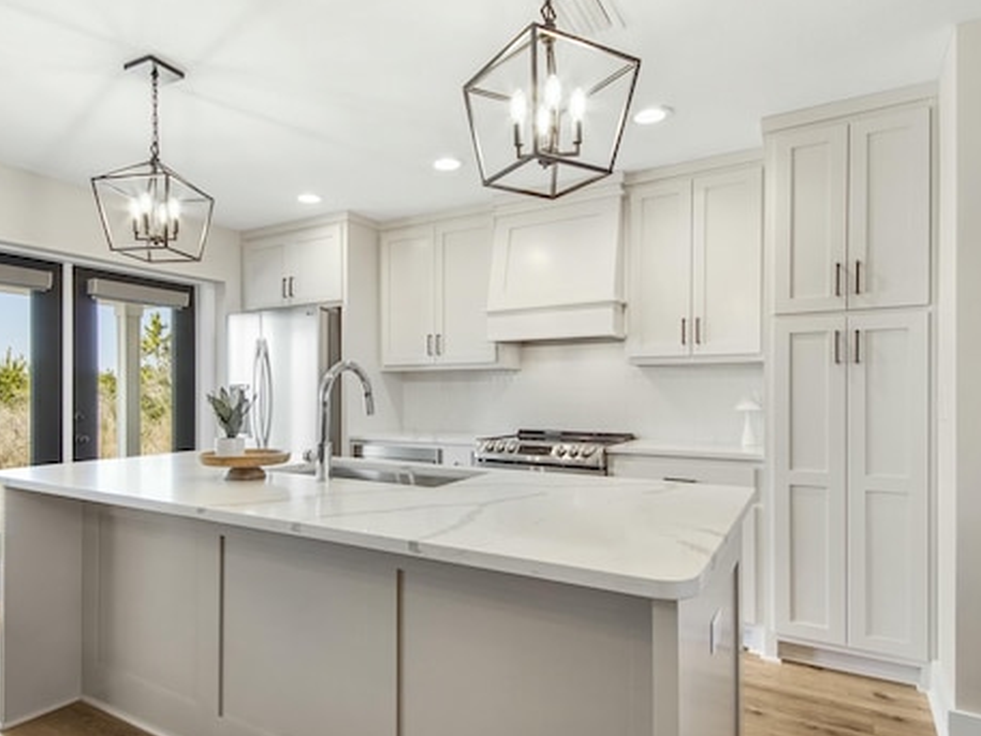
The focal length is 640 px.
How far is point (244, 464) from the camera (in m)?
2.257
